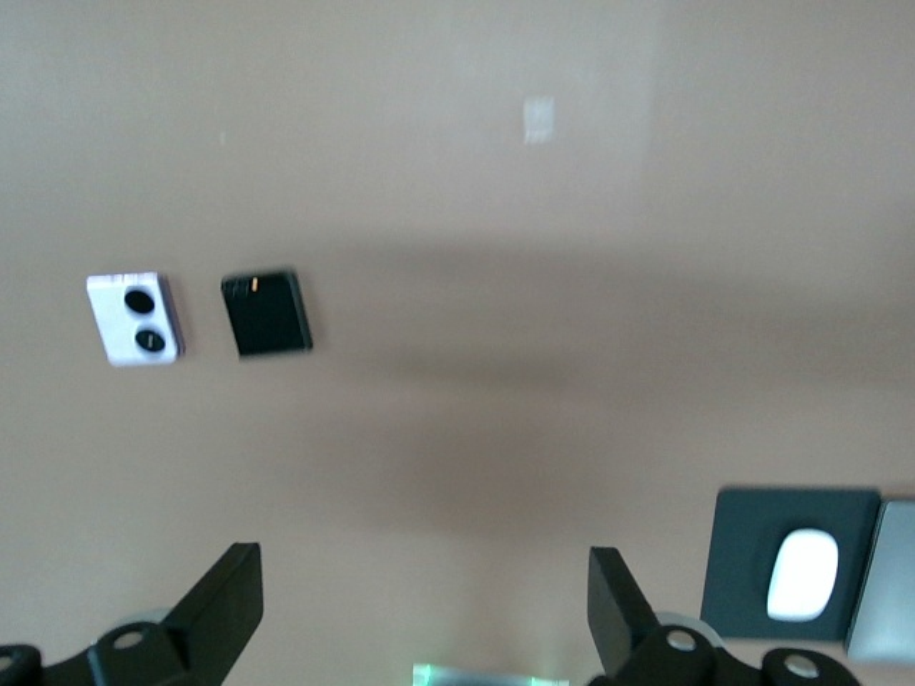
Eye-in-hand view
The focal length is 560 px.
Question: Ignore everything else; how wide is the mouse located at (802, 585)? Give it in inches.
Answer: 2.4 inches

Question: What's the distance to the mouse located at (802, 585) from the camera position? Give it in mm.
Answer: 576 millimetres

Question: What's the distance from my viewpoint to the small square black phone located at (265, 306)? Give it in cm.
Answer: 52.8 centimetres

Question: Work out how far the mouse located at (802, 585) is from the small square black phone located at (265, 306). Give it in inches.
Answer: 24.4 inches

